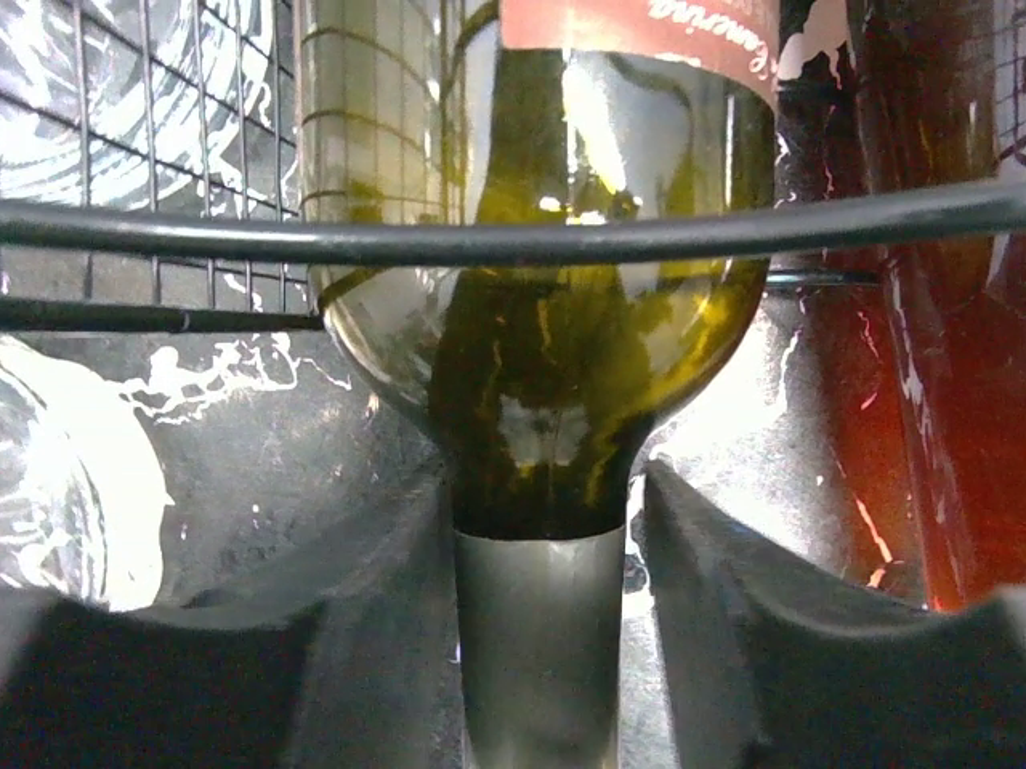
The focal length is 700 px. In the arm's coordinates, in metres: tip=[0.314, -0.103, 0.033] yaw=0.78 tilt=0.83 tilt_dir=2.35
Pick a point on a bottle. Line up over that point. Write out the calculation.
Bottle: pixel (573, 112)
Spot straight below the gripper: (547, 473)
Gap right in the picture ≈ 0.004 m
Gap up in the picture ≈ 0.055 m
Picture right, in the arm's axes = (cos(yaw), sin(yaw)) = (cos(0.78), sin(0.78)) = (0.711, 0.703)
Picture up, in the arm's axes = (-sin(yaw), cos(yaw)) = (-0.703, 0.711)
Move = gap right × picture right + gap up × picture up = 0.004 × (0.711, 0.703) + 0.055 × (-0.703, 0.711) = (-0.036, 0.042) m
Target = tip + move = (0.314, -0.103) + (-0.036, 0.042) = (0.278, -0.061) m
Length of the move = √((-0.036)² + 0.042²) = 0.055 m
Lined up already (within 0.02 m)? 0.055 ≥ 0.02, so no
